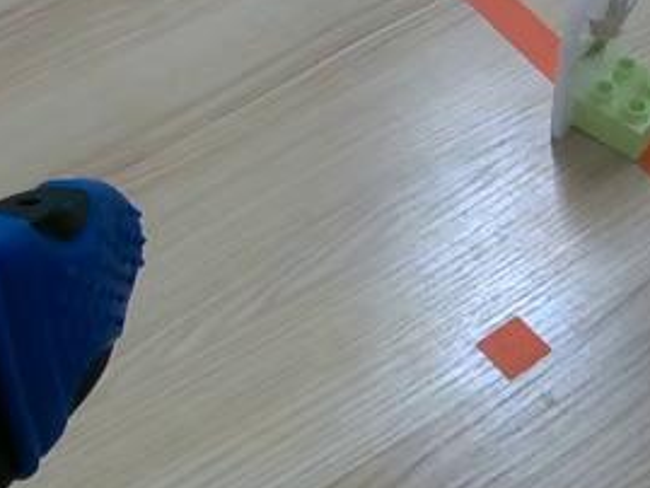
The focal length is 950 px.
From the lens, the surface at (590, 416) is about thirty-three centimetres away.
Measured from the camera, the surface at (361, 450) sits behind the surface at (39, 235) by twenty-five centimetres.
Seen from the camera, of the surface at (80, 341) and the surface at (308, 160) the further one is the surface at (308, 160).
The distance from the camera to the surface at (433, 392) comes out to thirty-five centimetres.
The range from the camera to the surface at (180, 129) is forty-four centimetres.
